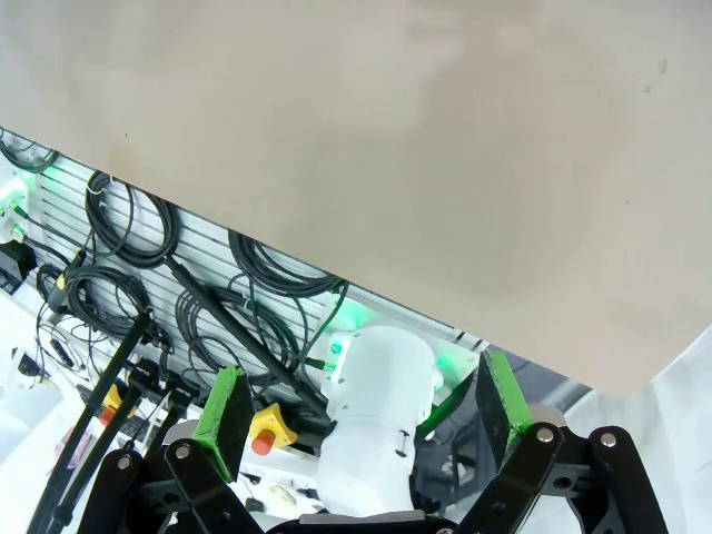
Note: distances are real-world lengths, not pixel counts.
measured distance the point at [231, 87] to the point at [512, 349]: 33.9 cm
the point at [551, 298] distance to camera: 32.4 cm
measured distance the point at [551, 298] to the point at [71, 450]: 64.5 cm
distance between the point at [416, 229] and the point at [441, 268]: 4.2 cm
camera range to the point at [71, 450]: 44.7 cm
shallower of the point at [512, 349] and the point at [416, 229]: the point at [416, 229]
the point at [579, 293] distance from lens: 31.4 cm
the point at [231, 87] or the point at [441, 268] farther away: the point at [441, 268]
